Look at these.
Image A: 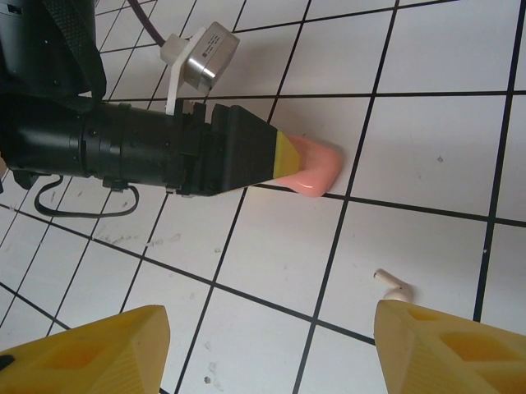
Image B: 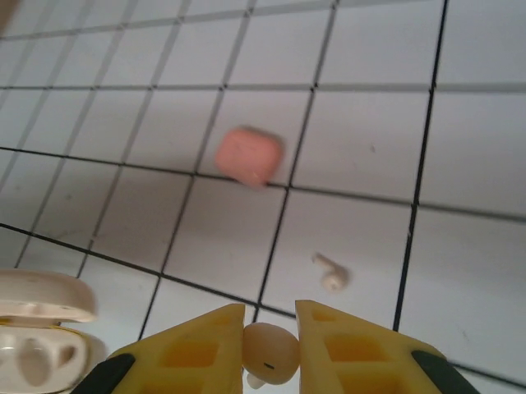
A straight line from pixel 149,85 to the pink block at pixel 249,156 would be 194 mm long.
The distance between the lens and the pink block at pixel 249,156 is 278 mm.
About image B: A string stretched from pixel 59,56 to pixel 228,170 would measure 388 mm.
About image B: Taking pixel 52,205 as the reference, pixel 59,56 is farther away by 103 mm.
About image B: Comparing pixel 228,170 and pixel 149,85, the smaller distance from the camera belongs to pixel 228,170.
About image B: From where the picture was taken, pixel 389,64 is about 281 mm away.
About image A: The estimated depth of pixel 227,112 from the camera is 222 mm.
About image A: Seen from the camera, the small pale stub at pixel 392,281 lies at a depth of 228 mm.
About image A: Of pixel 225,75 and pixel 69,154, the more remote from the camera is pixel 225,75.
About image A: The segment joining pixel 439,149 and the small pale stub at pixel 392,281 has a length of 107 mm.
